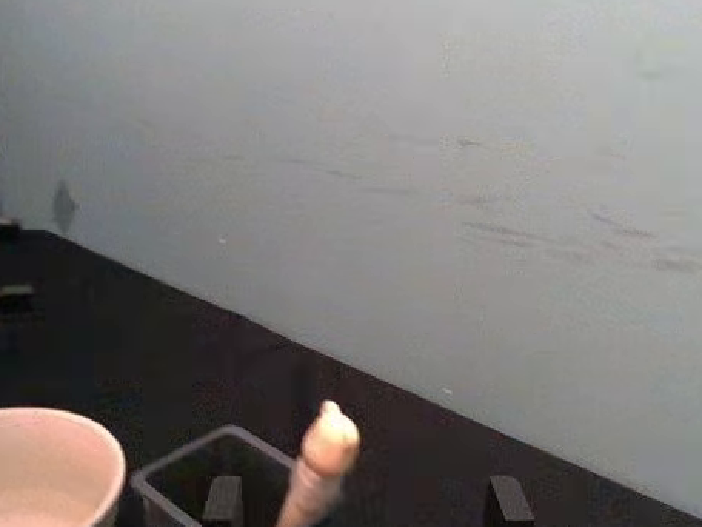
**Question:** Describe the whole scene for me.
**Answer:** A dark surface runs along a pale grey wall that has some scuff marks on it. Near the bottom are a pinkish bowl or cup, a clear plastic container and a blurry object with a rounded, light-coloured tip. Two dark gripper fingers show at the bottom edge.

**Question:** Identify whichever of the spot at pixel (595, 301) and the point @ (313, 473) lies farther from the camera.
**Answer:** the spot at pixel (595, 301)

**Question:** What's the additional depth of the spot at pixel (57, 350) compared with the spot at pixel (693, 238)? A rough figure will do. Spell it out.
**Answer:** seventeen centimetres

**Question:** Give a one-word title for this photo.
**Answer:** Workspace

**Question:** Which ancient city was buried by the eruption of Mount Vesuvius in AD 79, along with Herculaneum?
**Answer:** Pompeii was buried by that eruption.

**Question:** What's the camera's distance to the spot at pixel (388, 70)? A rough figure will do. Spell it out.
**Answer:** forty-nine centimetres

**Question:** Is the holder @ (179, 480) or is the spot at pixel (490, 267) the farther one from the camera?
**Answer:** the spot at pixel (490, 267)

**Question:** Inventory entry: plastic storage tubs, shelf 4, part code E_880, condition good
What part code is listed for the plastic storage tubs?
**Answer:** The part code listed is E_880.

